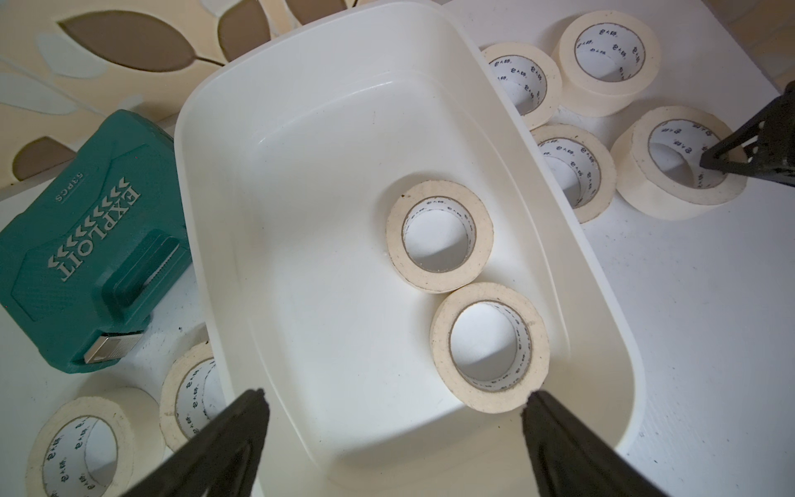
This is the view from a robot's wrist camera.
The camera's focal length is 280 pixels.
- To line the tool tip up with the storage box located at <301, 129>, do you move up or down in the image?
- Up, toward the storage box located at <301, 129>.
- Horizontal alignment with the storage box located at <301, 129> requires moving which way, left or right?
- That's left.
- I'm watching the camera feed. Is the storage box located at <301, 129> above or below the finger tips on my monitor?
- In the image, the storage box located at <301, 129> is above the finger tips.
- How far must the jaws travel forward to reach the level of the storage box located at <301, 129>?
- The storage box located at <301, 129> is 33.8 centimetres ahead.
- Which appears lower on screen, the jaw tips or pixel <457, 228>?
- The jaw tips are lower in the image.
